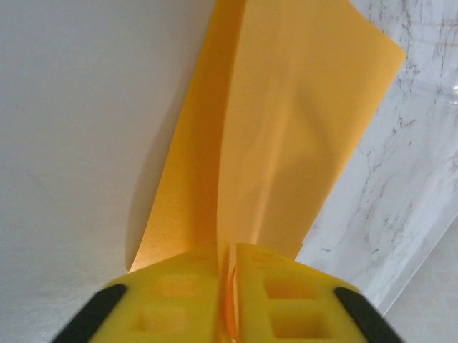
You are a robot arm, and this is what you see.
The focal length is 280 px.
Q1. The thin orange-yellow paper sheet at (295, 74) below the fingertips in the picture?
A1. No.

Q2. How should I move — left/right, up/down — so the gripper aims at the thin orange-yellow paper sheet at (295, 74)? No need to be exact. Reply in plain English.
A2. 1 in to the right and 2 in up to line up with the thin orange-yellow paper sheet at (295, 74).

